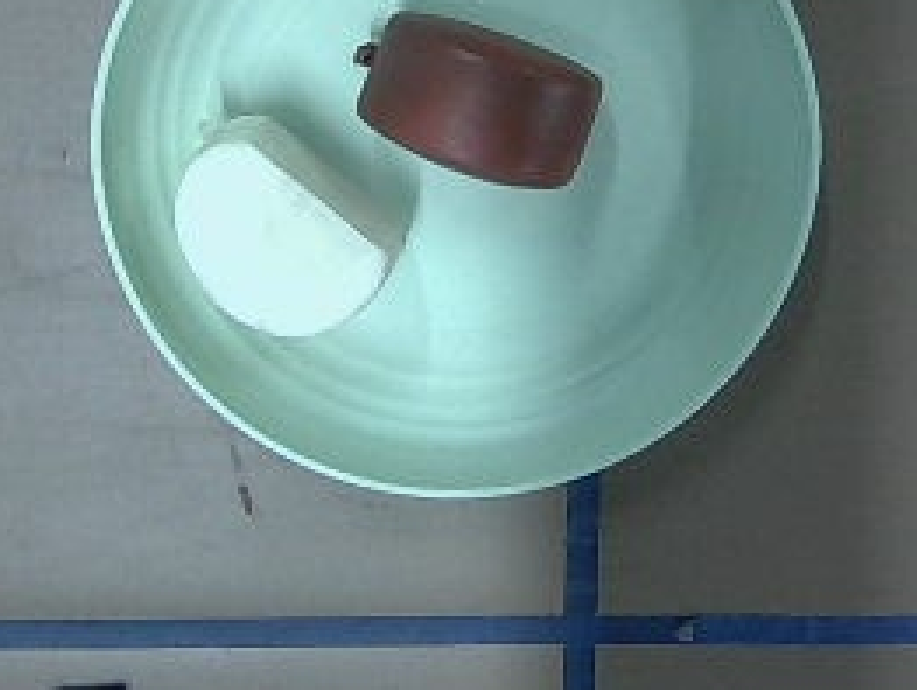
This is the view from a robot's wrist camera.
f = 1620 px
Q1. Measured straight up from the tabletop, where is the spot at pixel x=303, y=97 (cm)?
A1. 0.0 cm

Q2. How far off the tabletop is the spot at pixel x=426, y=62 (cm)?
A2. 3.8 cm

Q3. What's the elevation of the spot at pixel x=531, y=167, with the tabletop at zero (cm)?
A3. 4.1 cm

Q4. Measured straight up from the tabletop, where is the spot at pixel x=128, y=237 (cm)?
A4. 2.2 cm

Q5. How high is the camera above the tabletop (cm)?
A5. 45.8 cm

